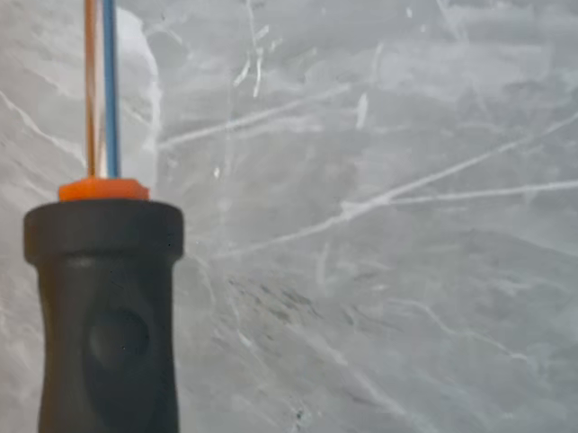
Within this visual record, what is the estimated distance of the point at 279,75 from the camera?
0.670ft

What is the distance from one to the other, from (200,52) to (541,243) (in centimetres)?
11.6

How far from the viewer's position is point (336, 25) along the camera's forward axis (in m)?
0.21

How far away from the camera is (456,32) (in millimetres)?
212

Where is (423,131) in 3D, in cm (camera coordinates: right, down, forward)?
(3.9, -2.5, 20.3)

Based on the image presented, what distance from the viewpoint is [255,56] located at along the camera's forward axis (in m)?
0.20

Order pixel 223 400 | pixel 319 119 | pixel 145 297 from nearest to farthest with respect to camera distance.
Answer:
pixel 145 297 → pixel 223 400 → pixel 319 119

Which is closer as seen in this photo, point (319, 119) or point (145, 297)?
point (145, 297)

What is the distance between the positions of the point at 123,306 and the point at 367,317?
0.12 metres

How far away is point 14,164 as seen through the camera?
0.620ft

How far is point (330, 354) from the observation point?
18.5 cm

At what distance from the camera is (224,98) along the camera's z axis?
201 millimetres

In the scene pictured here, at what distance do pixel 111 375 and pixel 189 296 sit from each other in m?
0.11

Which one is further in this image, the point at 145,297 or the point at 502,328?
the point at 502,328

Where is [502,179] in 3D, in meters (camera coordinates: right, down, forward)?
(0.060, -0.011, 0.201)

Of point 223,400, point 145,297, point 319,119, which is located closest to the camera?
point 145,297

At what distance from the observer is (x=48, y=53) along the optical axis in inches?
7.86

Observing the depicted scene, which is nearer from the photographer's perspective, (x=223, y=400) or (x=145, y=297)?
(x=145, y=297)

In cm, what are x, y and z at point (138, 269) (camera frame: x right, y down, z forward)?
(-2.1, 0.7, 8.3)

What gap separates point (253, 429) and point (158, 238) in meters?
0.11

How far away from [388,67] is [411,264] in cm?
6.0

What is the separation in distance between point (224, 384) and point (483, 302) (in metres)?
0.08

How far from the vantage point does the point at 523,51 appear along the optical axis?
21.1 cm
